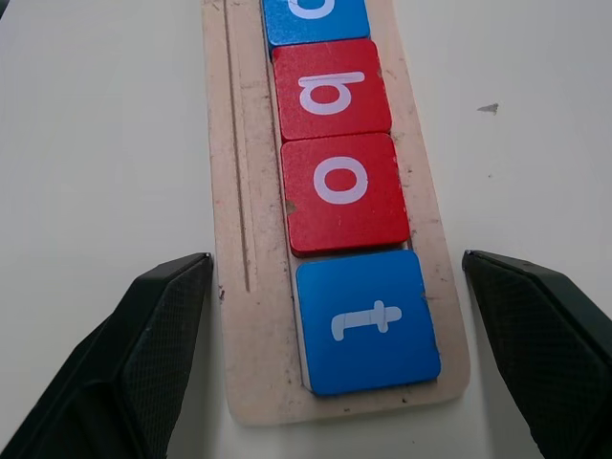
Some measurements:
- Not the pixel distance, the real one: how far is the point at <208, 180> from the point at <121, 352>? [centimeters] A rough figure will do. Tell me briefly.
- About 7 centimetres apart.
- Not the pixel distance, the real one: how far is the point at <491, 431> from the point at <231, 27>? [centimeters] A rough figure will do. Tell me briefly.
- About 14 centimetres apart.
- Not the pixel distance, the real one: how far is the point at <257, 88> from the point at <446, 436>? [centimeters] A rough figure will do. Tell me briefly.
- About 11 centimetres apart.
